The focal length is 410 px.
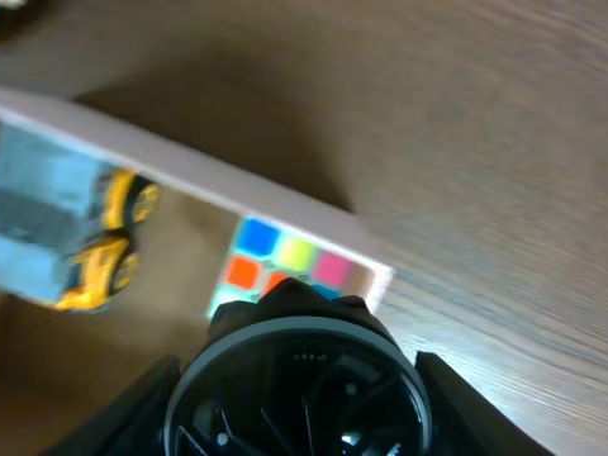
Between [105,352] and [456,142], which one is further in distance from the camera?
[105,352]

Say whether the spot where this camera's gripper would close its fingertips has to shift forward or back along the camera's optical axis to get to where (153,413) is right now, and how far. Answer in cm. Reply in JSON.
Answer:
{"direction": "back", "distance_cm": 2.1}

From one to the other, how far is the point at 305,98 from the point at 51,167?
0.137 meters

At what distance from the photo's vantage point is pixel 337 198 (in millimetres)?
249

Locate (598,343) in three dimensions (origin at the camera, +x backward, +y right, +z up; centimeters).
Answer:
(-26.9, 18.8, -7.4)

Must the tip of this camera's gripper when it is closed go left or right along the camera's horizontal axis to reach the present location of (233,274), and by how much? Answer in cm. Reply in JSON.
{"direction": "left", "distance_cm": 3.0}

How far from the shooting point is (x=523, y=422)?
28.1 cm

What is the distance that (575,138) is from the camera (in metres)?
0.242

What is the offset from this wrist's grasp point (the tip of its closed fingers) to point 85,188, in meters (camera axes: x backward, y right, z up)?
(-0.086, -0.095, 0.052)

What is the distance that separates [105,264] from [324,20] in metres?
0.179

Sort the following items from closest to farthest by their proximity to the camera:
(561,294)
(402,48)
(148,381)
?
(148,381) → (402,48) → (561,294)

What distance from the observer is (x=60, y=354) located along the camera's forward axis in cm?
26.6

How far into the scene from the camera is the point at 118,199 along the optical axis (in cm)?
20.9

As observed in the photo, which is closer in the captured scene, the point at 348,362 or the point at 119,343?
the point at 348,362

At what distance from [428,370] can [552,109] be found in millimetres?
216

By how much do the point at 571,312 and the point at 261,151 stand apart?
8.60 inches

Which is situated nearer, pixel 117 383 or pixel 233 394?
pixel 233 394

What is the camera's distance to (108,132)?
0.609 feet

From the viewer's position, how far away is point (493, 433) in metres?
0.062

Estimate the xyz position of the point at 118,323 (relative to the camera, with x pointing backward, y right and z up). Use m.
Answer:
(-0.262, -0.121, -0.062)

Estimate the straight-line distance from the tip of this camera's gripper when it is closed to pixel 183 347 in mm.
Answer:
193

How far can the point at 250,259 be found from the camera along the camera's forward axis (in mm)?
196

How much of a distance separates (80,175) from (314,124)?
0.127 m

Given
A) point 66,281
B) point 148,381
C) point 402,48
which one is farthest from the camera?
point 402,48

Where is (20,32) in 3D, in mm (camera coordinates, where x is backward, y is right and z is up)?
(-228, -163, 113)

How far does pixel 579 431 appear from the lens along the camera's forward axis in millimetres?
282

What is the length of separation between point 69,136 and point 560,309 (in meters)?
0.286
